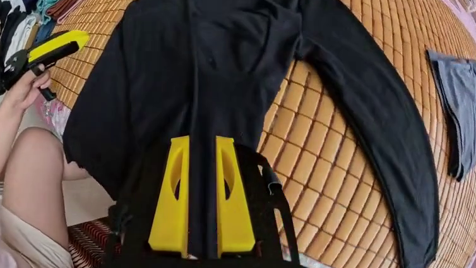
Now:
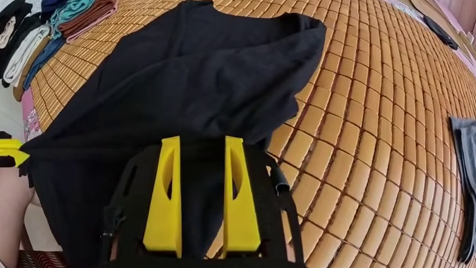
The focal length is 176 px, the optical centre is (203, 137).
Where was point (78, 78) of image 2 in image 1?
[90, 50]
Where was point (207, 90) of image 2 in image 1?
[224, 36]
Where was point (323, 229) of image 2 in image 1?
[326, 123]
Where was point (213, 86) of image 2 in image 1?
[228, 32]
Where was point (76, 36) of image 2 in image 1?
[65, 15]
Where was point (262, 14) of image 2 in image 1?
out of view
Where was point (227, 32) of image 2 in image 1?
out of view
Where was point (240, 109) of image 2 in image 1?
[253, 47]
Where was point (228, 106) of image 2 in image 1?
[244, 45]
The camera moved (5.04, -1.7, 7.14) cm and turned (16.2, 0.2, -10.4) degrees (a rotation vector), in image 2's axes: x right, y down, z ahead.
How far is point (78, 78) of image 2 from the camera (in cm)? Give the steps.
In image 1: (90, 50)
Lens distortion: too large to triangulate
Depth ≈ 37.0 cm
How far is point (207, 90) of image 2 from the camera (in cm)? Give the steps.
In image 1: (224, 36)
Lens distortion: too large to triangulate
Depth ≈ 22.2 cm
